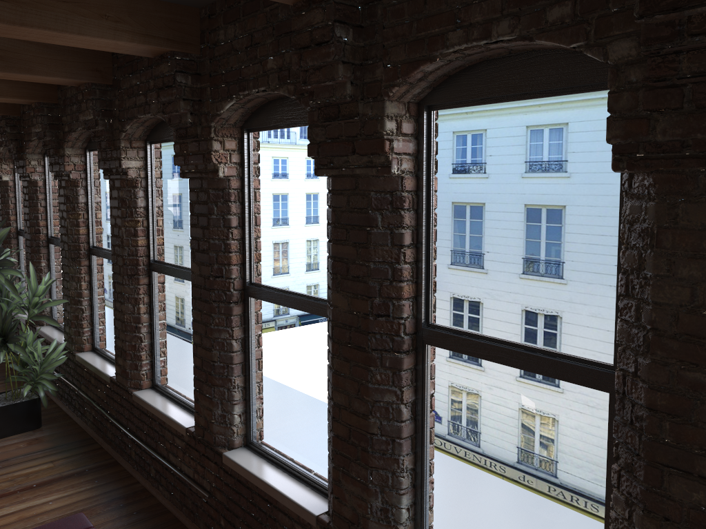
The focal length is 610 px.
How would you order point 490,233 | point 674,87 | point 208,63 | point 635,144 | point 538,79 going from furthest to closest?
point 208,63 → point 490,233 → point 538,79 → point 635,144 → point 674,87

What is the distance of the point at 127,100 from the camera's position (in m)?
4.54

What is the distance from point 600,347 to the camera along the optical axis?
209 centimetres

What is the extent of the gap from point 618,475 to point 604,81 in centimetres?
126

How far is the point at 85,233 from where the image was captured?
598 centimetres

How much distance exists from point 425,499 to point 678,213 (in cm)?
172

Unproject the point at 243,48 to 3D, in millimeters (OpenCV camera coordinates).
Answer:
(-591, -1009, 3280)

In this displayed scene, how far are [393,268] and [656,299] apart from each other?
113cm

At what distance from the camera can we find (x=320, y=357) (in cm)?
326

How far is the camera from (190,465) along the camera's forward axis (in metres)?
4.16

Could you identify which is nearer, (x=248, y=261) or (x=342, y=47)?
(x=342, y=47)

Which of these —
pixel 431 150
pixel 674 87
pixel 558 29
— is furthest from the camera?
pixel 431 150

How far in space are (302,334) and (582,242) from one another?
1.74 meters

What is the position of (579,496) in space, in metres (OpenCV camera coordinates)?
(0.80, 0.92, 2.15)

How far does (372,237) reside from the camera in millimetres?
2653

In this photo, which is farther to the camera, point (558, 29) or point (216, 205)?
point (216, 205)

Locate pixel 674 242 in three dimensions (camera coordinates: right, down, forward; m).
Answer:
(0.89, 0.02, 1.70)

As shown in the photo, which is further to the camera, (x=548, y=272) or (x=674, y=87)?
(x=548, y=272)

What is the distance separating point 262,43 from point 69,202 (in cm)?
369

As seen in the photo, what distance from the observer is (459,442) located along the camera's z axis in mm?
2559

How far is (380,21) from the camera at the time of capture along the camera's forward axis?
2.49 metres

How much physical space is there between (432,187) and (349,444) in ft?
4.12

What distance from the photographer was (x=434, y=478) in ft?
8.79
